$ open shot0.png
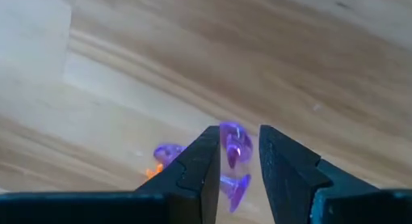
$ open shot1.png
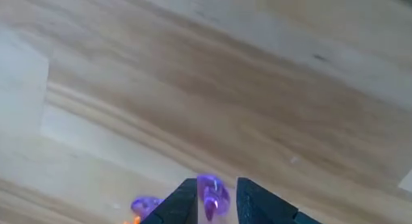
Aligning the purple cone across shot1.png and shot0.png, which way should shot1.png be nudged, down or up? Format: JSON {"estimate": "up"}
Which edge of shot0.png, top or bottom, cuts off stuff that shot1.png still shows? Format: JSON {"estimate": "top"}
